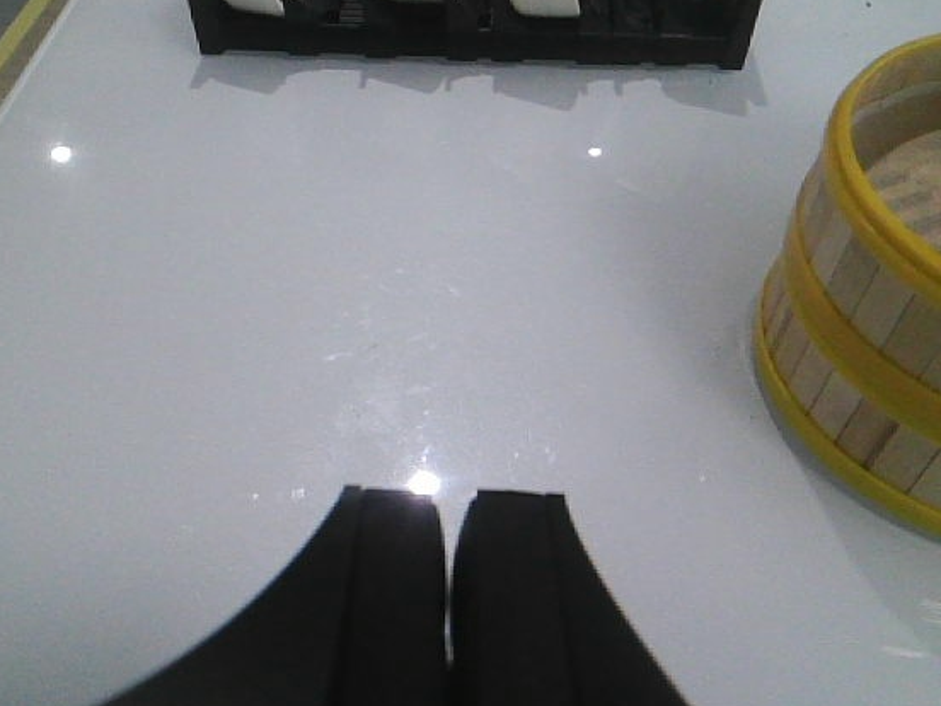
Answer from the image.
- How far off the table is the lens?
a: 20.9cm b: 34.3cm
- b: 34.3cm
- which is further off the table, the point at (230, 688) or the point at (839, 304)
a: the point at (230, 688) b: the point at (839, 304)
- a: the point at (230, 688)
